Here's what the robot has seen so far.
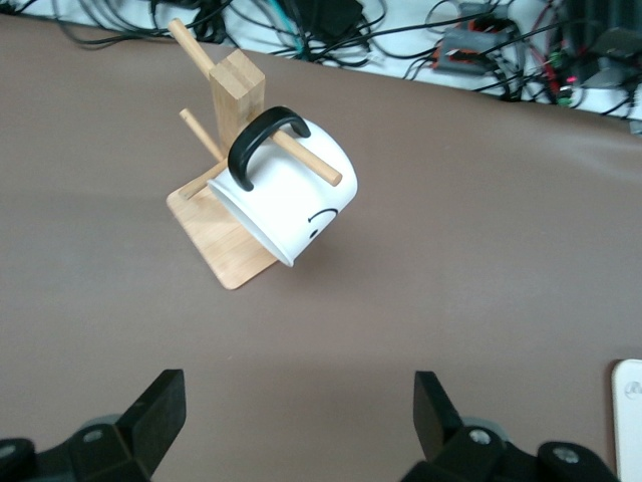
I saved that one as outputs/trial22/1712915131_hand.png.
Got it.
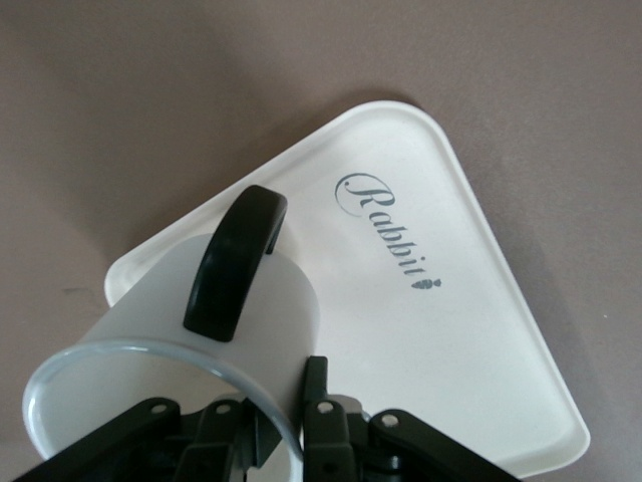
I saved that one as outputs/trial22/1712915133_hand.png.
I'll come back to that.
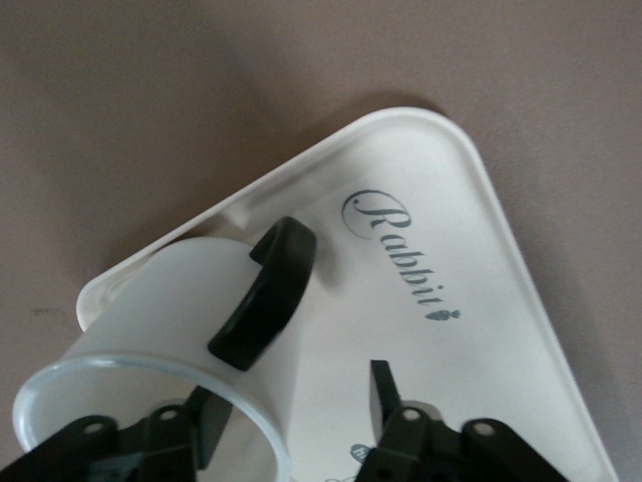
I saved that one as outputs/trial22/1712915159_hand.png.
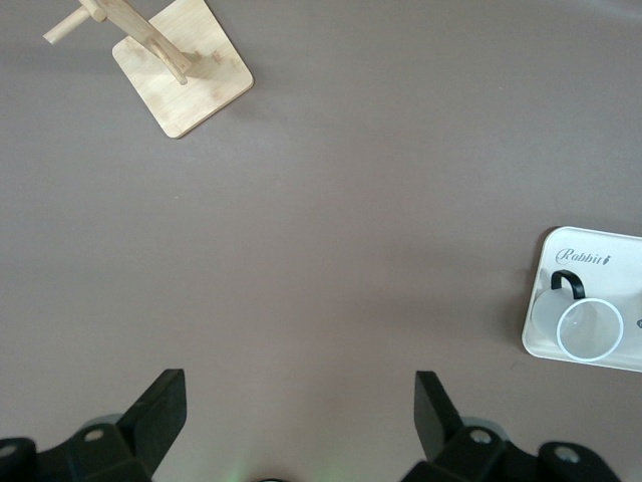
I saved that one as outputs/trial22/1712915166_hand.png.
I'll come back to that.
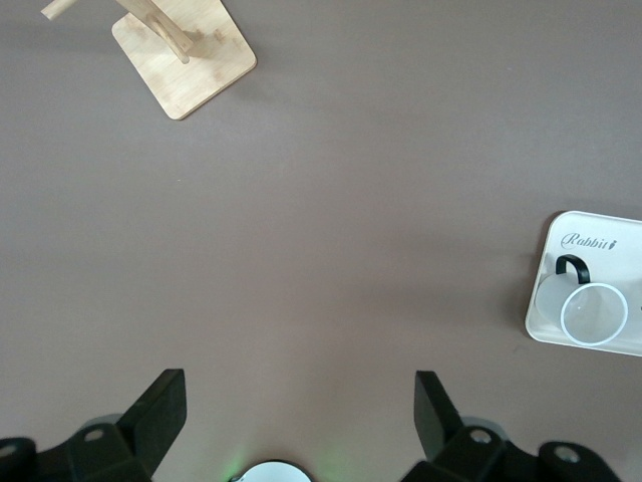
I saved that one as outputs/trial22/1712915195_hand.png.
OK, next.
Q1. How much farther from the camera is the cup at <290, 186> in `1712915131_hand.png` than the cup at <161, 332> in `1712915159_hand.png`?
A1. 162mm

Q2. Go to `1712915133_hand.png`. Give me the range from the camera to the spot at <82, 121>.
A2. ~200mm

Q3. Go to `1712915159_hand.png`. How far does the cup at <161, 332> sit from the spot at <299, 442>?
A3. ~185mm

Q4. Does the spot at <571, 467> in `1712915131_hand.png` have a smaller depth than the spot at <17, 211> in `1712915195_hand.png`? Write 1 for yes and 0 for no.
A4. 1

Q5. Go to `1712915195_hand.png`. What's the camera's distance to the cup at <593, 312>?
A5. ~600mm

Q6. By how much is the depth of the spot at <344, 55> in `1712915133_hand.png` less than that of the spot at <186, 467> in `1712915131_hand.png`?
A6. 315mm

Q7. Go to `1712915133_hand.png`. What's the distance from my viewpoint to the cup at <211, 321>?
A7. ~116mm

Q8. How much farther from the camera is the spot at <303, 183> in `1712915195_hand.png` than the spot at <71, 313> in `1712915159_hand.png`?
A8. 391mm

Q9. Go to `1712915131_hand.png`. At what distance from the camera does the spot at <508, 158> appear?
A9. ~663mm

